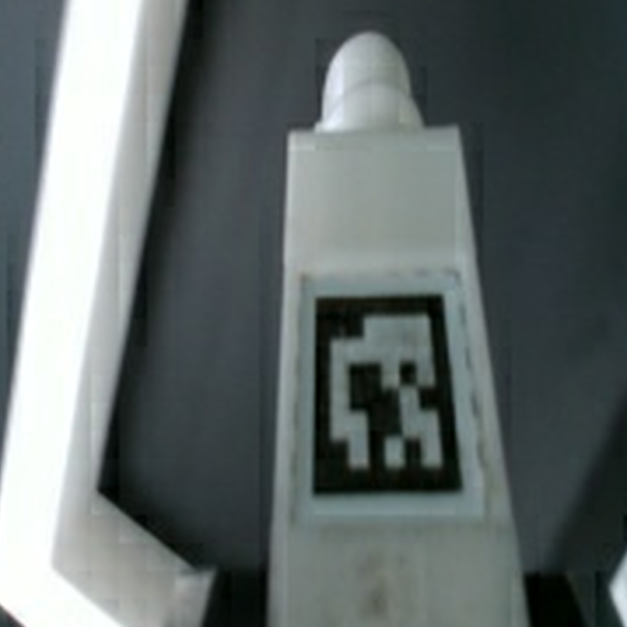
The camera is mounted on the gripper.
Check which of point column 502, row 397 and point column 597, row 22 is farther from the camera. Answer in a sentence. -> Of point column 502, row 397 and point column 597, row 22, the more remote from the camera is point column 502, row 397.
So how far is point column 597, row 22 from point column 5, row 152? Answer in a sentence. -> From point column 597, row 22 to point column 5, row 152 it is 7.8in.
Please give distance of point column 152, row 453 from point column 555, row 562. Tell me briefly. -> Straight-line distance, point column 152, row 453 to point column 555, row 562: 6.0in.
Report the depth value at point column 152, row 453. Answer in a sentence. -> By my estimate, point column 152, row 453 is 8.6in from the camera.
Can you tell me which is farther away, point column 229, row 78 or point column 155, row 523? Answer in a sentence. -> Ranking point column 229, row 78 and point column 155, row 523 by depth, the farther comes out as point column 155, row 523.
